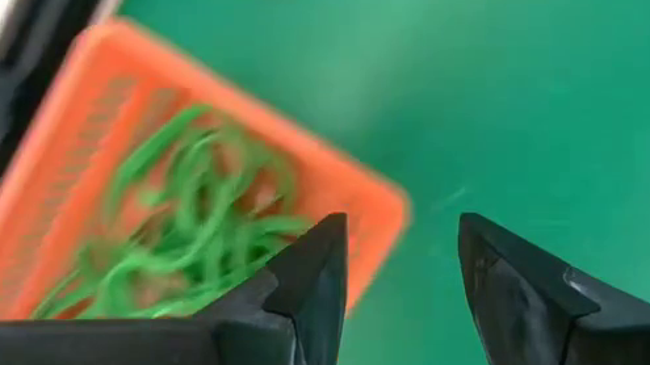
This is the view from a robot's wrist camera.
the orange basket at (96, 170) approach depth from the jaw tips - 5.4 centimeters
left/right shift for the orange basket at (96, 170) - left: 11.3 centimeters
